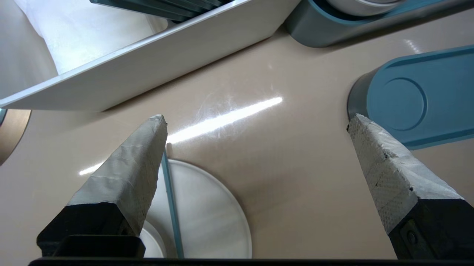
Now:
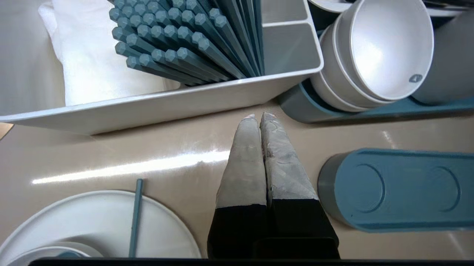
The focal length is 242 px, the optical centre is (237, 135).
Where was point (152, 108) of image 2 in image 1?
[148, 63]
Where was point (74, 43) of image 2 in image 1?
[48, 11]
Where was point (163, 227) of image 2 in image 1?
[197, 186]
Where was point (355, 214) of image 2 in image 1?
[395, 134]
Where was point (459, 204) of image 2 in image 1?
out of view
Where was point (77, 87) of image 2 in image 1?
[66, 58]
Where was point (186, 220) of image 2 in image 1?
[217, 174]
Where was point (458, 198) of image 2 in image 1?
out of view
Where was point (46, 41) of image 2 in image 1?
[23, 20]
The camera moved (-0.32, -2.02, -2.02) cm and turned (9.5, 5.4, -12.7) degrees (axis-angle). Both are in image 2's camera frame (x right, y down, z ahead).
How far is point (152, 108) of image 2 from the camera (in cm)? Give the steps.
In image 1: (148, 63)
Lens distortion: small
Without the rotation = (148, 63) rotated by (-9.5, -5.4, 12.7) degrees = (139, 83)
Shift in y = 83 - 108 = -25 px
Pixels from centre = 83 - 135 = -52 px
Depth = (focal length * move down - pixels from centre * move ahead) / shift = (242 * (-2.02) - (-52) * (-2.02)) / (-25) = (-488.84 - 105.04) / (-25) = -593.88 / (-25) = 23.8 cm
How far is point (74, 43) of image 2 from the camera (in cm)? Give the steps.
In image 1: (48, 11)
Lens distortion: small
Without the rotation = (48, 11) rotated by (-9.5, -5.4, 12.7) degrees = (55, 12)
Shift in y = 12 - 43 = -31 px
Pixels from centre = 12 - 135 = -123 px
Depth = (focal length * move down - pixels from centre * move ahead) / shift = (242 * (-2.02) - (-123) * (-2.02)) / (-31) = (-488.84 - 248.46) / (-31) = -737.3 / (-31) = 23.8 cm
